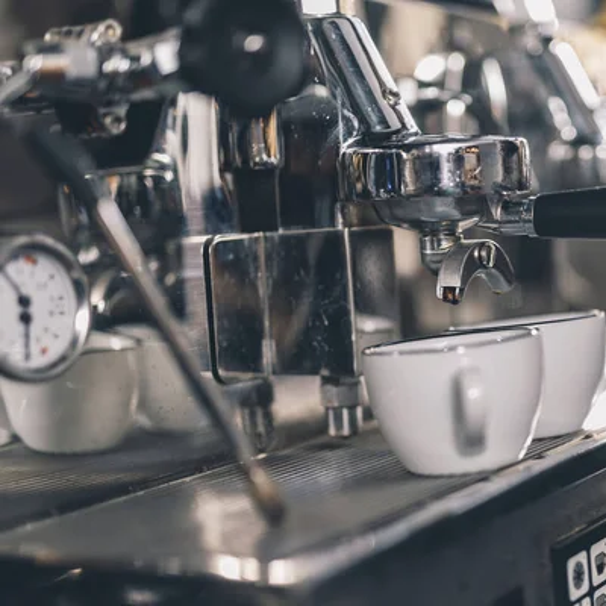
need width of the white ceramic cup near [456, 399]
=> Best guess: 6.7 centimeters.
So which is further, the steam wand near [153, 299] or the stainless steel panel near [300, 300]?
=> The stainless steel panel is more distant.
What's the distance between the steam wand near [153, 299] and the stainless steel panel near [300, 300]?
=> 18.1 centimeters or so.
